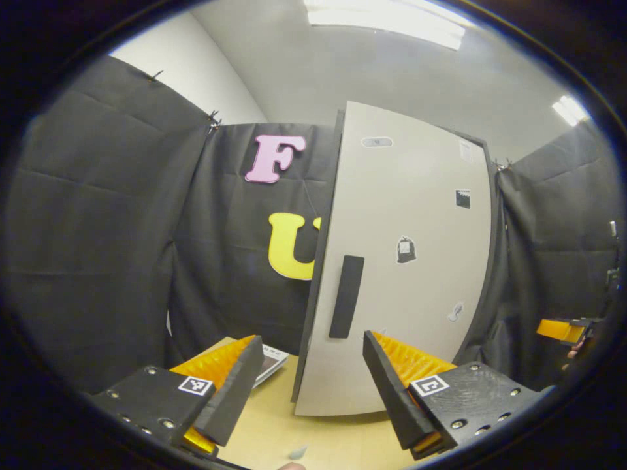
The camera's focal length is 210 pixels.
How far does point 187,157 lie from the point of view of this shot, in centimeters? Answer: 91.8
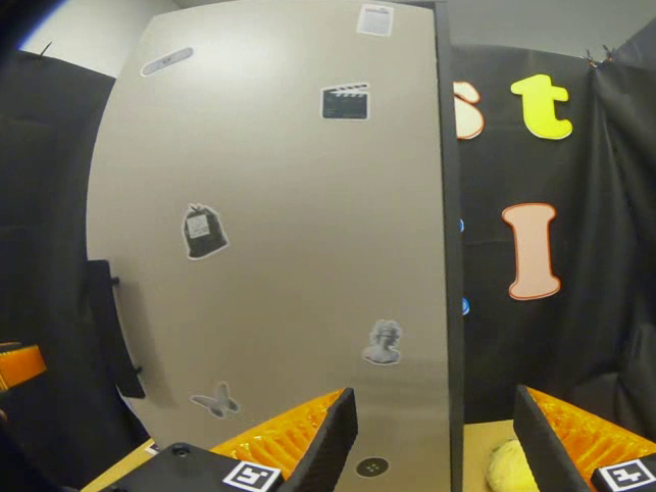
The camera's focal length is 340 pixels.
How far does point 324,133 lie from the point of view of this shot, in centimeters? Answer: 26.4
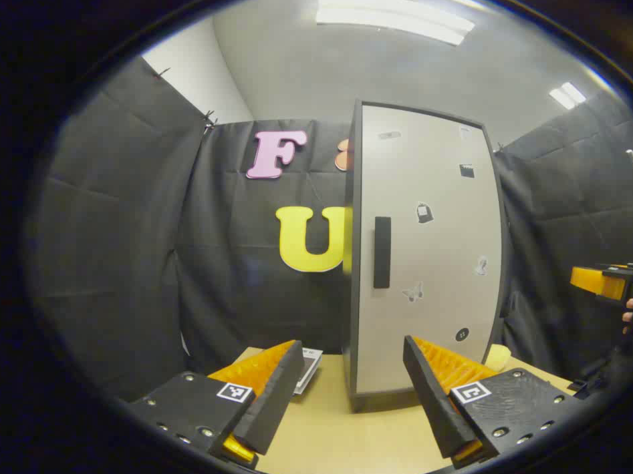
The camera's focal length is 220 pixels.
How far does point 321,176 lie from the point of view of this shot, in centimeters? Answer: 106.9
